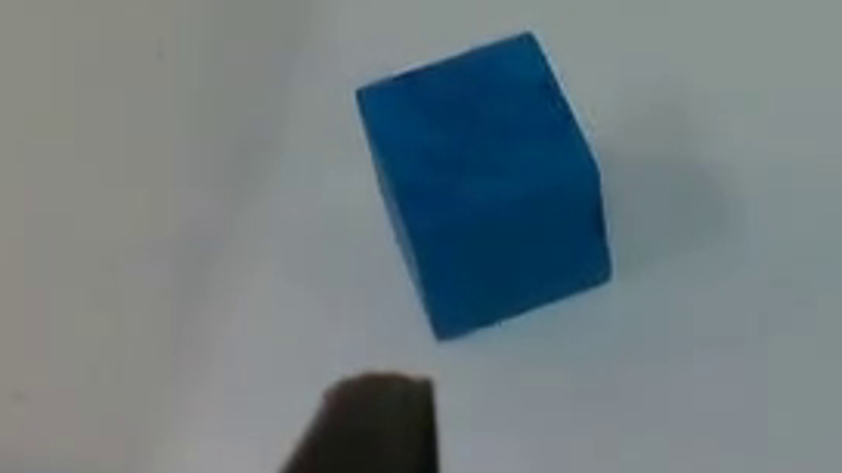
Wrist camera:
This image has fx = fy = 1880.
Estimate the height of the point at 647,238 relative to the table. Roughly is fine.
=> 0cm
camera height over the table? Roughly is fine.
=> 41cm
